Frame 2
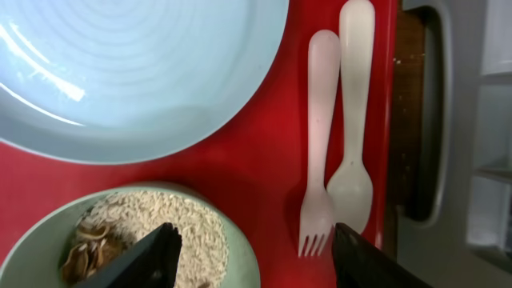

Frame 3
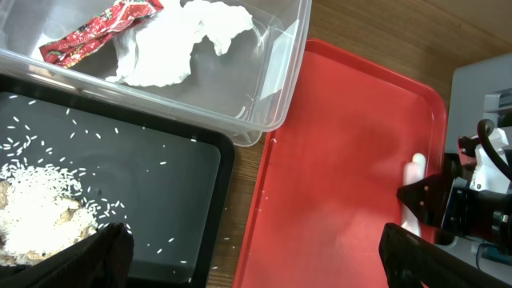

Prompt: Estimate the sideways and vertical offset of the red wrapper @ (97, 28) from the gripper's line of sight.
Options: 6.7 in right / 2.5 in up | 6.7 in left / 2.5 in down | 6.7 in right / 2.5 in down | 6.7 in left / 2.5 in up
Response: 6.7 in left / 2.5 in up

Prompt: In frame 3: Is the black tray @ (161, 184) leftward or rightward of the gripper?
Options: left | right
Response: left

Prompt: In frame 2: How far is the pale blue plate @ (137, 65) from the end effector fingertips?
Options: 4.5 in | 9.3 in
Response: 4.5 in

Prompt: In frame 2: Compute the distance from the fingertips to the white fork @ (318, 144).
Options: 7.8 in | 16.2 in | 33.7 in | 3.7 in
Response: 3.7 in

